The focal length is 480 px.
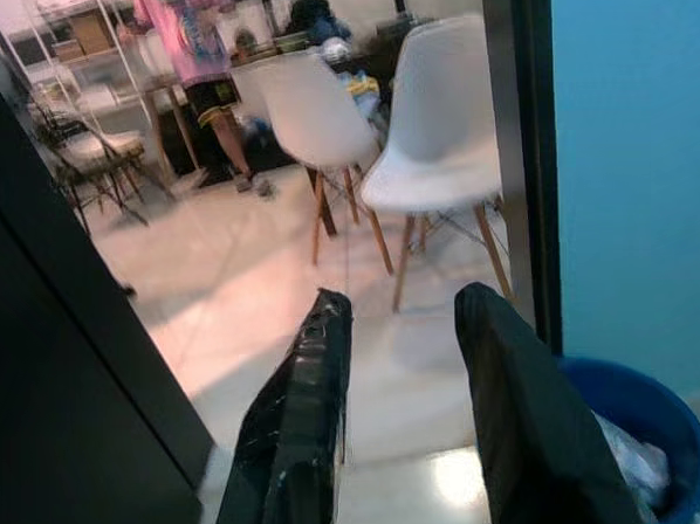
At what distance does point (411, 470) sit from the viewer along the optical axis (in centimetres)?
96.7

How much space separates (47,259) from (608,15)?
86.9 cm

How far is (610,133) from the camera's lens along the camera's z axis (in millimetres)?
648

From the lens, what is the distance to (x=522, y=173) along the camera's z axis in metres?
0.741

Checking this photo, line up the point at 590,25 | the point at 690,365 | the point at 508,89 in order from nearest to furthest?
the point at 590,25, the point at 508,89, the point at 690,365

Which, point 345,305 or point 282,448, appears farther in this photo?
point 345,305

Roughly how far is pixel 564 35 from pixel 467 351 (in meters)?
0.618

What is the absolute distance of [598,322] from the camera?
827mm

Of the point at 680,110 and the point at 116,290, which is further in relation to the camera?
the point at 116,290

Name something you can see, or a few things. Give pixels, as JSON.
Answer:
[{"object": "person", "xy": [193, 49]}]

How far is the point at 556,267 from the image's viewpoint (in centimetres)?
77.0

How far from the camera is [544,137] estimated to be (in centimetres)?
66.6

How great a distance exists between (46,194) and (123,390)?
35.9 cm

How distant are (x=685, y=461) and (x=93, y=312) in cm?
93.5

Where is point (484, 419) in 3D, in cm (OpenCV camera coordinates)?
(2.3, 2.7, 8.3)

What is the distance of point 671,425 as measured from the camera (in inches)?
26.74

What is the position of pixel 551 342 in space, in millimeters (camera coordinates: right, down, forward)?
(360, 143, 853)

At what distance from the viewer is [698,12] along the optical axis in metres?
0.565
